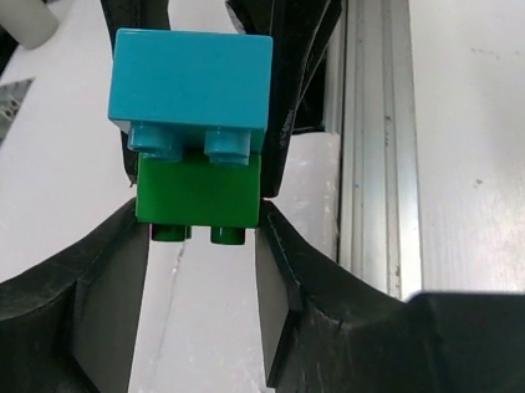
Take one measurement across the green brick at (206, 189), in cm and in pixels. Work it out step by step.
True size ≈ 3.1 cm
Edge pixels: (138, 188), (259, 191)
Size in the image = √((259 − 138)² + (191 − 188)²) = 121 px
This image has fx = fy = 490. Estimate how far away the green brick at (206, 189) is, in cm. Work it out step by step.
Depth = focal length × true size / size in the image = 490 × 3.1 / 121 = 12.6 cm
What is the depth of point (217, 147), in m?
0.098
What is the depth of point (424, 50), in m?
0.484
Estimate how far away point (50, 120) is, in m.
0.702
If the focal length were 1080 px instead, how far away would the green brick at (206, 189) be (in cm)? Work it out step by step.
Depth = focal length × true size / size in the image = 1080 × 3.1 / 121 = 27.7 cm
